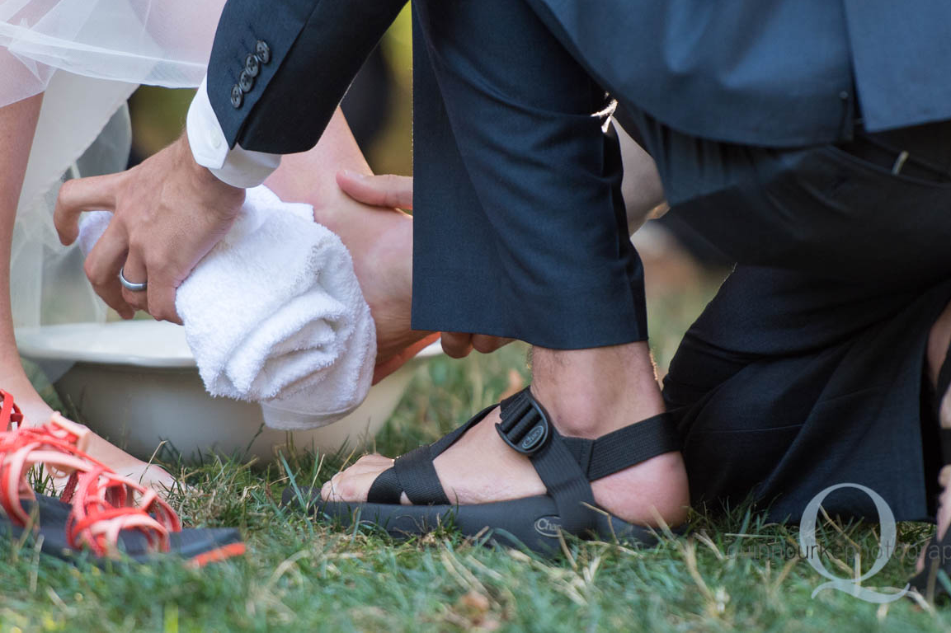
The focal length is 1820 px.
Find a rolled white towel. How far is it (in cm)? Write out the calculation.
Location: (276, 315)
Edge pixels: (107, 213), (354, 406)
Apparent size = sqrt((354 - 107)**2 + (406 - 213)**2) = 313 px
Actual size ~ 24.1 cm
Distance from the camera = focal length * actual size / apparent size = 1820 * 24.1 / 313 = 140.1 cm
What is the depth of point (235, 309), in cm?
137.1
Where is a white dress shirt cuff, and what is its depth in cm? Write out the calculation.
Location: (220, 148)
Edge pixels: (189, 104), (258, 184)
Apparent size = sqrt((258 - 189)**2 + (184 - 104)**2) = 106 px
Actual size ~ 7.5 cm
Distance from the camera = focal length * actual size / apparent size = 1820 * 7.5 / 106 = 128.8 cm
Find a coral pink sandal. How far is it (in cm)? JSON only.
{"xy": [80, 508], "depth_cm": 113.2}
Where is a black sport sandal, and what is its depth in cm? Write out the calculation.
Location: (514, 513)
Edge pixels: (291, 499), (680, 447)
Apparent size = sqrt((680 - 291)**2 + (499 - 447)**2) = 392 px
Actual size ~ 26.7 cm
Distance from the camera = focal length * actual size / apparent size = 1820 * 26.7 / 392 = 124.0 cm
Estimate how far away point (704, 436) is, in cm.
134.6
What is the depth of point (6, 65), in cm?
145.0
